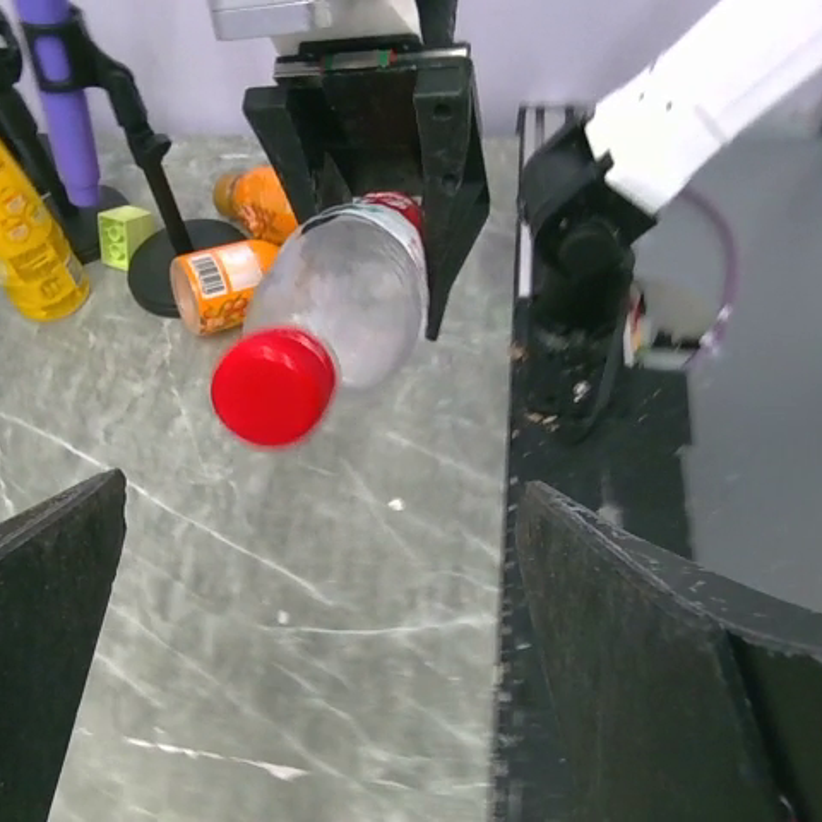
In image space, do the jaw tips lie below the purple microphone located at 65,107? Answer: yes
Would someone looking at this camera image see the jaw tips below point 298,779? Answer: no
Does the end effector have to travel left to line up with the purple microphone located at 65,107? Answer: yes
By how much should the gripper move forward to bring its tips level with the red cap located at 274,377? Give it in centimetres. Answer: about 3.7 cm
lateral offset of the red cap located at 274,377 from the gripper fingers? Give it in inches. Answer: 0.5 in left
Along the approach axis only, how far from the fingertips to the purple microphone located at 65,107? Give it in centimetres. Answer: about 37.5 cm
